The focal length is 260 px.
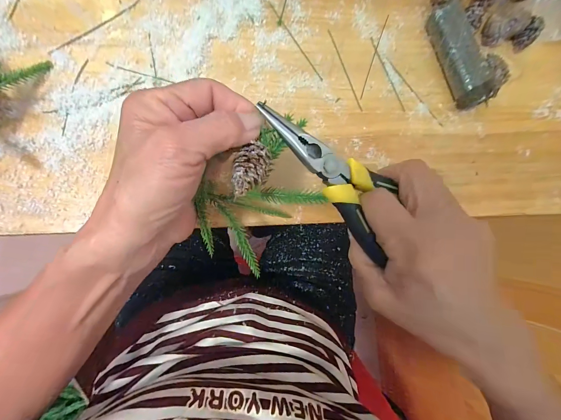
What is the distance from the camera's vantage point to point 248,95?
0.26 metres

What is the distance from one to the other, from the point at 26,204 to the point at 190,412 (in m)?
0.22

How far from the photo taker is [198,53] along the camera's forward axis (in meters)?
0.25

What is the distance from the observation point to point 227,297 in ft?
1.06

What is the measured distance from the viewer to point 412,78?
28.7 centimetres

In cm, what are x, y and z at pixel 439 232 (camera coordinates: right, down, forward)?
(9.5, 1.4, 15.8)

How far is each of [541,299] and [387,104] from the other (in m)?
0.45

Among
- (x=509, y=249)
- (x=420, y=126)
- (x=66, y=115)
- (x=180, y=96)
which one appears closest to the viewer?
(x=180, y=96)

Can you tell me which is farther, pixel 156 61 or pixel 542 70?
pixel 542 70

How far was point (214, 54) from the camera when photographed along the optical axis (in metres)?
0.26

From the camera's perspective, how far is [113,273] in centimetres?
15.4

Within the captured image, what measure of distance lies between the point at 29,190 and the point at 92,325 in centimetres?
14.1

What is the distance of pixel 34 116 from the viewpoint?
23.0 centimetres

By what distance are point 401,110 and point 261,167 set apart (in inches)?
8.12

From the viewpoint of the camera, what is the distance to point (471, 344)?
0.515 ft

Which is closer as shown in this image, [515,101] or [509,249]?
[515,101]

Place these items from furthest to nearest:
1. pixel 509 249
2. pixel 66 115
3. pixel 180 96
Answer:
pixel 509 249 > pixel 66 115 > pixel 180 96

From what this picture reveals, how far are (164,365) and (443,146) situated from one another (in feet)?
1.19

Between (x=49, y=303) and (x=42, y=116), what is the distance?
0.17 meters

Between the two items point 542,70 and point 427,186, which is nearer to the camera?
point 427,186

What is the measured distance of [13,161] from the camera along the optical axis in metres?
0.23

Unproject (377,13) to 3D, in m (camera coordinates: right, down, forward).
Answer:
(0.105, -0.213, 0.286)

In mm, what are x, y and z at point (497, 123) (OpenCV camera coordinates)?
(244, -97, 298)
